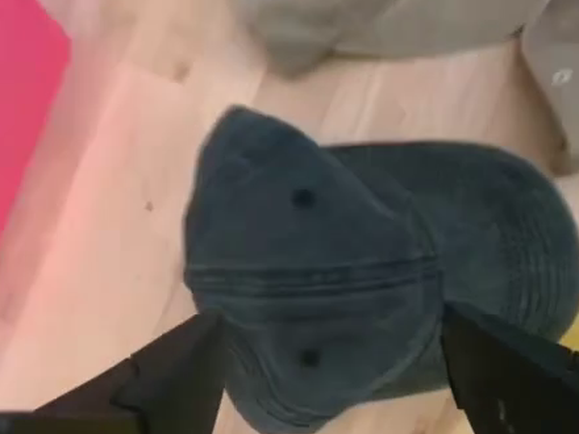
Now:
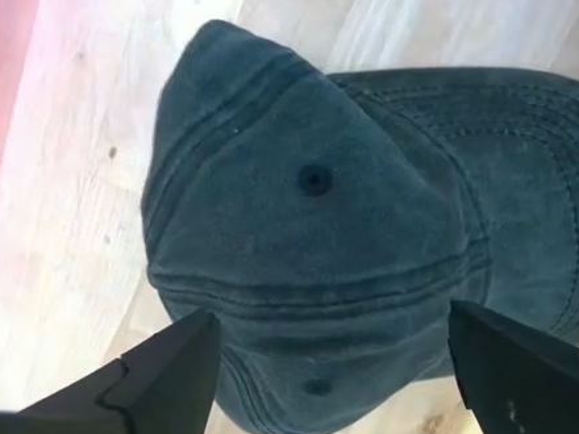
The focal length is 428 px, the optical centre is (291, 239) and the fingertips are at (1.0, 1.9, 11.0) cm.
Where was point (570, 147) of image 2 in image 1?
[491, 193]
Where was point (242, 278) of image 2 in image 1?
[254, 266]
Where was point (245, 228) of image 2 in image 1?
[256, 232]
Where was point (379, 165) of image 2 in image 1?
[349, 192]
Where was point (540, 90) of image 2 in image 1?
[470, 154]
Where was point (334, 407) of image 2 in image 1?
[320, 378]
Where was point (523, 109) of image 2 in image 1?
[457, 168]
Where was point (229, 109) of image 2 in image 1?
[246, 156]
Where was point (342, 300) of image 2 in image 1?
[326, 281]
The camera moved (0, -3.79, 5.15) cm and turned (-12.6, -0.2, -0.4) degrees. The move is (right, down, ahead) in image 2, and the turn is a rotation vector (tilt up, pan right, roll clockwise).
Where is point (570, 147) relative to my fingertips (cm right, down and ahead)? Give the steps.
Match in image 1: (491, 193)
Lens distortion: small
Without the rotation = (491, 193) rotated by (12.6, 0.2, 0.4) degrees = (503, 95)
Disparity in x = 503 - 570 = -67 px
Pixels from centre = 503 - 291 = 212 px
Depth = (focal length · move right - pixels from centre · move ahead) / disparity = (428 · 0 - 212 · 5.15) / (-67) = (0 - 1091.8) / (-67) = -1091.8 / (-67) = 16.3 cm
Right of the camera ≈ 10.8 cm
Down from the camera ≈ -3.6 cm
Offset = (right, down, depth) - fingertips = (10.8, -3.6, 16.3) - (1.0, 1.9, 11.0) = (9.8, -5.5, 5.3) cm
If I closed now, would that point be between the fingertips? no
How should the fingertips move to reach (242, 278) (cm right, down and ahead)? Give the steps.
Match in image 1: (254, 266)
Lens distortion: small
Without the rotation = (254, 266) rotated by (12.6, 0.2, 0.4) degrees = (255, 171)
Disparity in y = 171 - 278 = -107 px
Pixels from centre = 171 - 239 = -68 px
Depth = (focal length · move down - pixels from centre · move ahead) / disparity = (428 · (-3.79) - (-68) · 5.15) / (-107) = (-1622.12 - (-350.2)) / (-107) = -1271.92 / (-107) = 11.9 cm
Right of the camera = (x - centre x) · depth / focal length = (242 - 291) · 11.9 / 428 = -1.4 cm
Down from the camera = (y - centre y) · depth / focal length = (278 - 239) · 11.9 / 428 = 1.1 cm
Offset = (right, down, depth) - fingertips = (-1.4, 1.1, 11.9) - (1.0, 1.9, 11.0) = (-2.4, -0.8, 0.9) cm
If I closed now, would that point be between the fingertips? maybe
